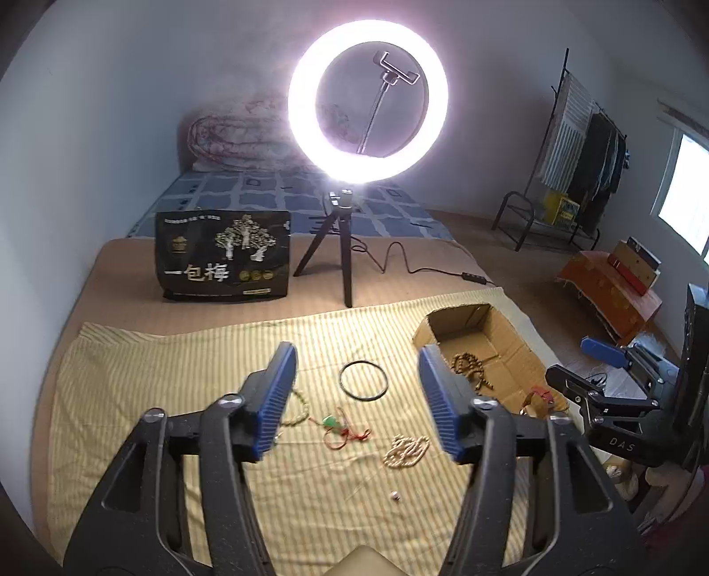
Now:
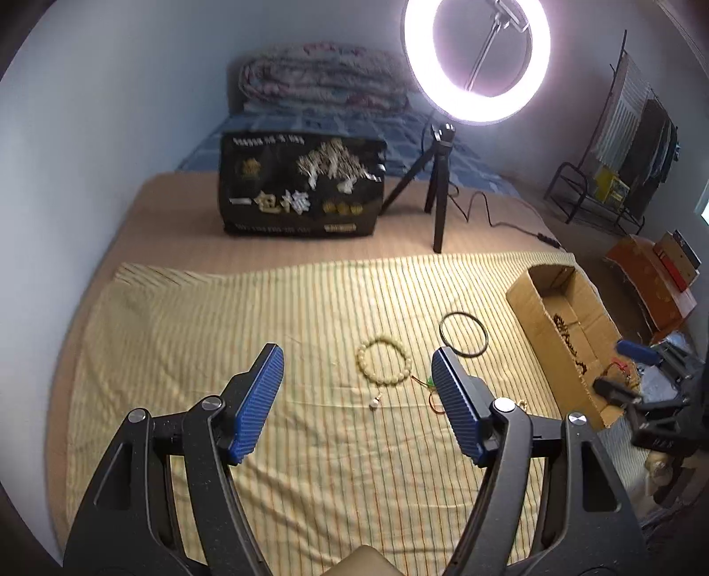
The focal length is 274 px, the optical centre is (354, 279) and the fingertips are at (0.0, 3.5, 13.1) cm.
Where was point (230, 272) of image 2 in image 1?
[167, 333]
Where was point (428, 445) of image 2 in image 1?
[324, 475]
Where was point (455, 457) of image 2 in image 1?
[351, 487]
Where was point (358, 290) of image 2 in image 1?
[268, 346]
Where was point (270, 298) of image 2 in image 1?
[197, 355]
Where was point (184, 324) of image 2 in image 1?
[132, 375]
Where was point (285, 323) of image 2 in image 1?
[208, 375]
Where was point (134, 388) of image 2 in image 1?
[96, 424]
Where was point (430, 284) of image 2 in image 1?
[334, 337]
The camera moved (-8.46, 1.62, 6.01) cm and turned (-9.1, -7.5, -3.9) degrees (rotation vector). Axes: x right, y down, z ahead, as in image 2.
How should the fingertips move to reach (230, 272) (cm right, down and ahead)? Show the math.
In image 1: (167, 333)
Lens distortion: too large to triangulate
Depth ≈ 32.8 cm
Right of the camera ≈ -16.1 cm
Down from the camera ≈ -0.9 cm
Offset = (right, down, depth) - fingertips = (-16.1, -0.9, 32.8) - (0.0, 3.5, 13.1) = (-16.1, -4.4, 19.7) cm
Between the fingers? no
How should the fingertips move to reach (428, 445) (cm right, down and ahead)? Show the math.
In image 1: (324, 475)
Lens distortion: too large to triangulate
Depth ≈ 22.3 cm
Right of the camera ≈ 7.2 cm
Down from the camera ≈ 16.1 cm
Offset = (right, down, depth) - fingertips = (7.2, 16.1, 22.3) - (0.0, 3.5, 13.1) = (7.2, 12.6, 9.2) cm
Between the fingers? no
